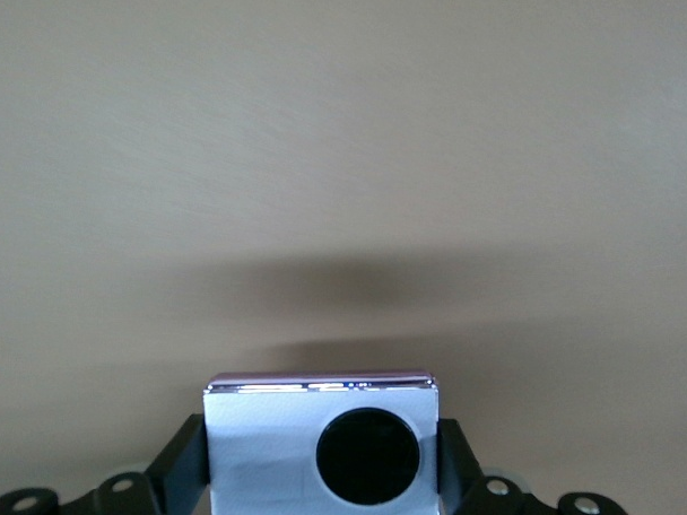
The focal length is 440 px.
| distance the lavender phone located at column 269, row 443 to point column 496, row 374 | 14.8 cm. |
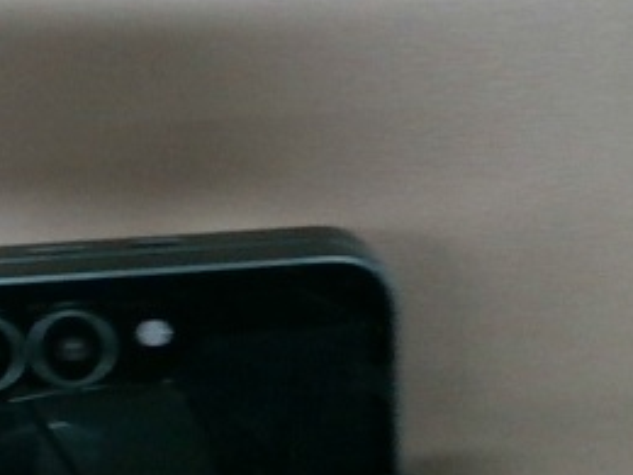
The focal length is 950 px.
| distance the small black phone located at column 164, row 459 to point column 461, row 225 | 5.8 cm. |
